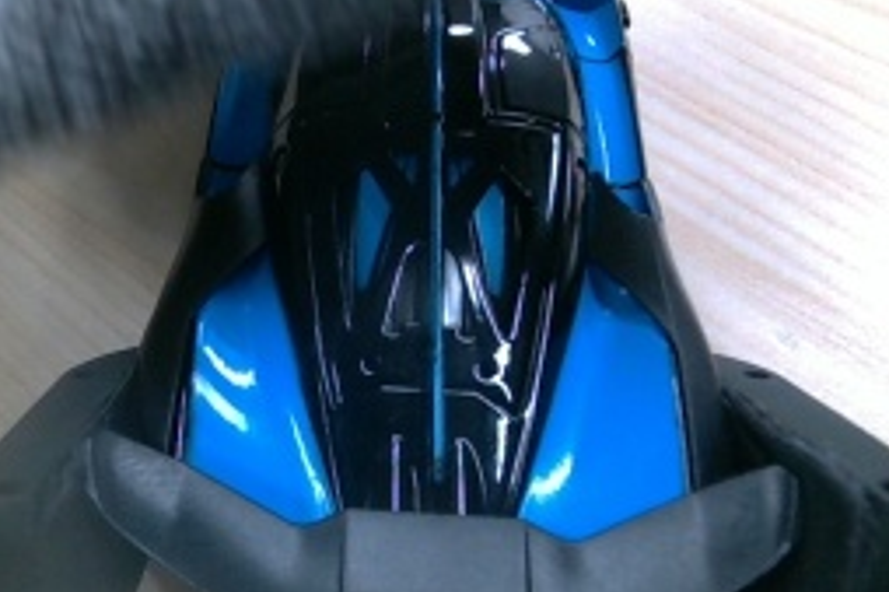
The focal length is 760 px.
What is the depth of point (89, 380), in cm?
8.2
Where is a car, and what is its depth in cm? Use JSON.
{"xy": [411, 450], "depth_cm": 7.0}
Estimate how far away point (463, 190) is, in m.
0.08
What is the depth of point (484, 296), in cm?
7.6
